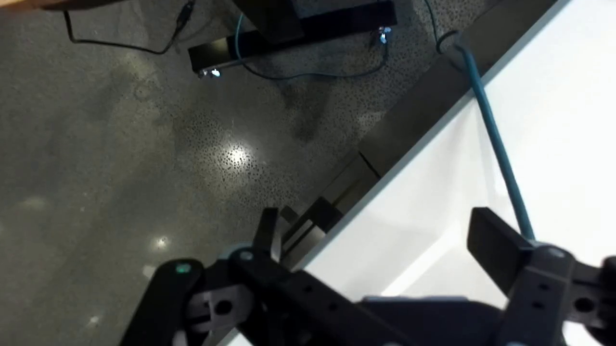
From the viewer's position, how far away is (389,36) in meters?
1.099

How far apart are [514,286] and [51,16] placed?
1542 millimetres

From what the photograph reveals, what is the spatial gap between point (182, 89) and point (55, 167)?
56.7 centimetres

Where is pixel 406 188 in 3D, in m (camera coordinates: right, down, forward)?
(0.091, 0.013, 0.338)

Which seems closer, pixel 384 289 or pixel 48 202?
pixel 384 289

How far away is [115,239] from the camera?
4.314 ft

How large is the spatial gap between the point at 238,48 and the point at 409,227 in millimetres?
908

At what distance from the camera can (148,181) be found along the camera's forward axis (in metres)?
1.262

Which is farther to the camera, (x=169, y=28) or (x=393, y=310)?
(x=169, y=28)

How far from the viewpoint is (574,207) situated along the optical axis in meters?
0.329

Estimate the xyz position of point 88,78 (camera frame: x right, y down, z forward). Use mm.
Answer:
(-763, -332, 1214)

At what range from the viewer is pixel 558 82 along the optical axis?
31.1cm

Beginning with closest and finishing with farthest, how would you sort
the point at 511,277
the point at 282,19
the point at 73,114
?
the point at 511,277 < the point at 282,19 < the point at 73,114

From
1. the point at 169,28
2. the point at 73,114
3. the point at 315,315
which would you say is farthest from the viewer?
the point at 73,114

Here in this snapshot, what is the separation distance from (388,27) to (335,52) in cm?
18.1

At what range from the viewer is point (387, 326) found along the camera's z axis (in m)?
0.076

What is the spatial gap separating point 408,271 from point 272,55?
953mm

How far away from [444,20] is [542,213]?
0.918 meters

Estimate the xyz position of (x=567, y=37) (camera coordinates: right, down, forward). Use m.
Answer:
(0.220, -0.118, 0.303)

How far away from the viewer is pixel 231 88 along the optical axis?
1.175m

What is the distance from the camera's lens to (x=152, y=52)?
1179 millimetres

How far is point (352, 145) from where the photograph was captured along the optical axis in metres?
1.168

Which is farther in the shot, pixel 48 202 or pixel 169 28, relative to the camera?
pixel 48 202
